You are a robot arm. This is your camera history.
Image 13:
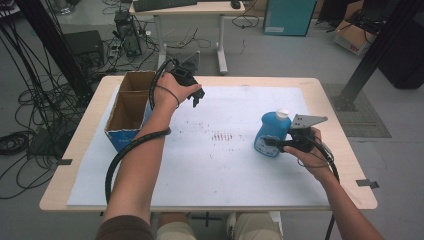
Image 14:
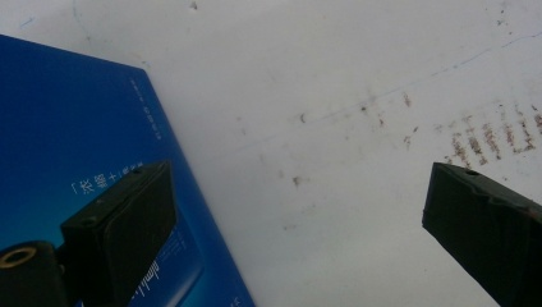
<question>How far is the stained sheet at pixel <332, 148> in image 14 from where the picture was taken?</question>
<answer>about 0.219 meters</answer>
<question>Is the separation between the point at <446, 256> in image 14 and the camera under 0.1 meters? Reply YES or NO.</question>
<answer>NO</answer>
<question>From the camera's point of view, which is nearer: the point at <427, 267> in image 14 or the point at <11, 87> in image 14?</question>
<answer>the point at <11, 87> in image 14</answer>
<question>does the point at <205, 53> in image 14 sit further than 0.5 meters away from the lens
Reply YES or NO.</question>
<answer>NO</answer>
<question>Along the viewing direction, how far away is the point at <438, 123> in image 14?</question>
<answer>about 0.206 meters</answer>
